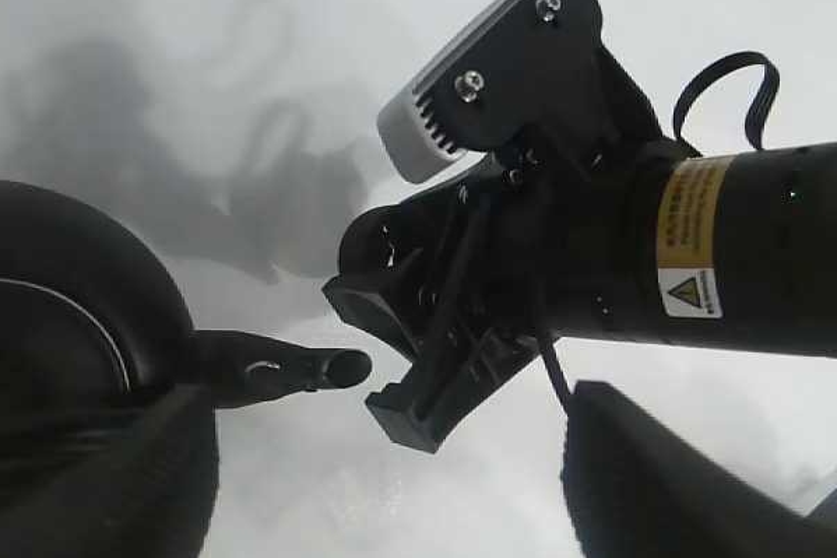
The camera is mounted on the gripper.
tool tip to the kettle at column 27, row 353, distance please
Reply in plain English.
Straight-line range from the fingertips to the kettle at column 27, row 353: 12.6 centimetres.
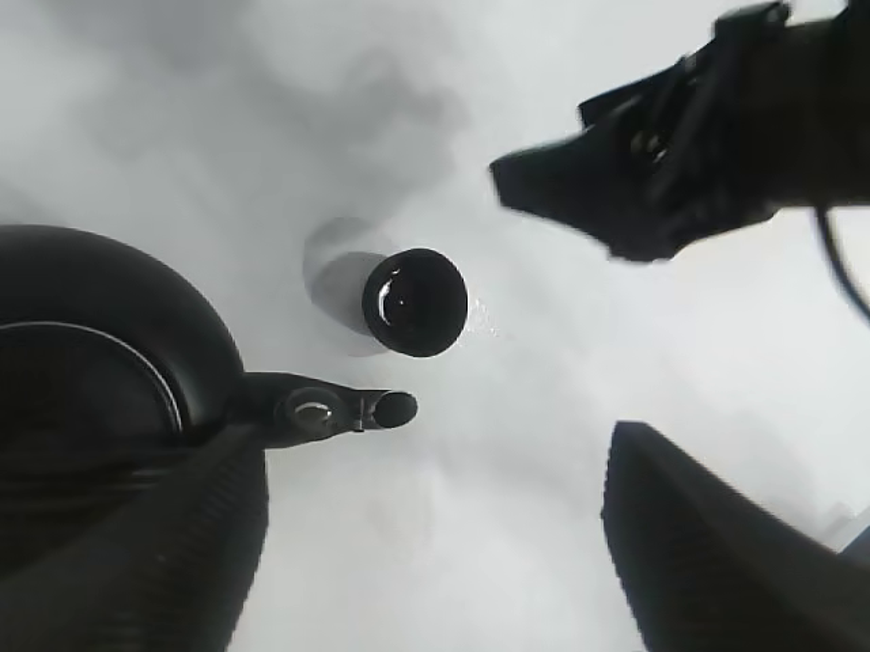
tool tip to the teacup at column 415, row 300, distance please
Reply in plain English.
Straight-line range from the fingertips to the teacup at column 415, row 300: 21.7 centimetres.
